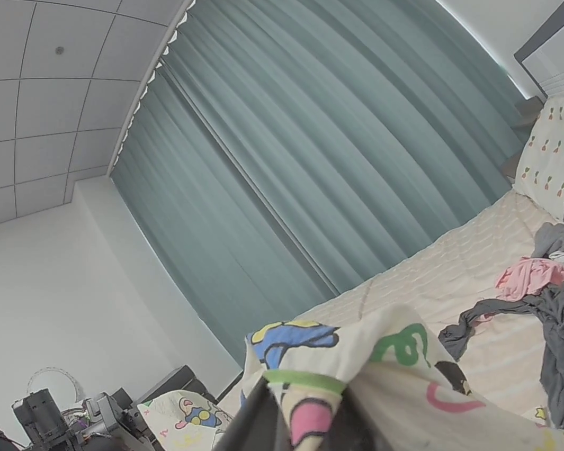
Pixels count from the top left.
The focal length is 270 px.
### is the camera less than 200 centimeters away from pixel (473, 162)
Yes

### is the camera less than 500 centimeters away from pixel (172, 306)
Yes

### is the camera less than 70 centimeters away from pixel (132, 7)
No

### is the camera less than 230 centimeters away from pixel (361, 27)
Yes

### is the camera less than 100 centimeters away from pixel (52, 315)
No

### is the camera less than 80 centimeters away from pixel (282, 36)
No

